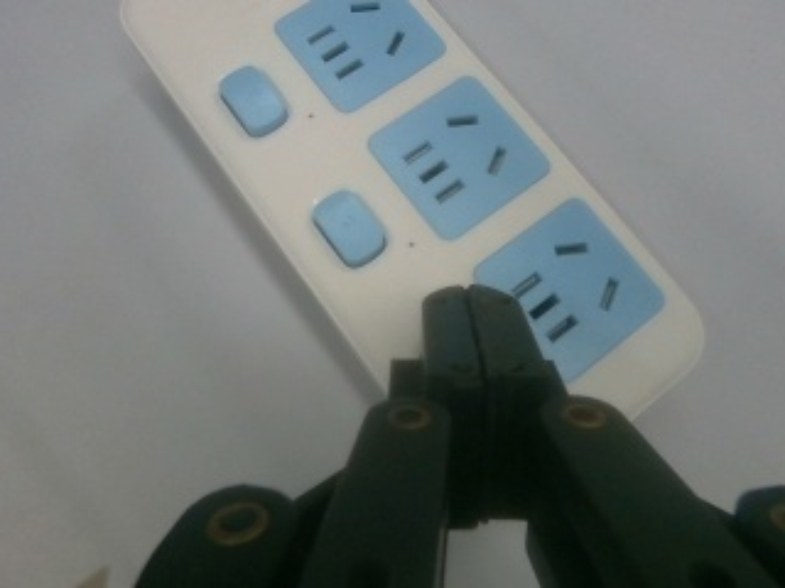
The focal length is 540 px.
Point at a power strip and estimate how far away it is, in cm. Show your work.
Position in the image: (413, 189)
Edge pixels: (302, 276), (508, 97)
Span in pixels = √((508 - 302)² + (276 - 97)²) = 273 px
True span ≈ 6.9 cm
Distance = focal length · true span / span in pixels = 540 · 6.9 / 273 = 13.6 cm
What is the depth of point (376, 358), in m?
0.121
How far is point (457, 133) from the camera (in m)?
0.133
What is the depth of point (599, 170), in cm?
16.5
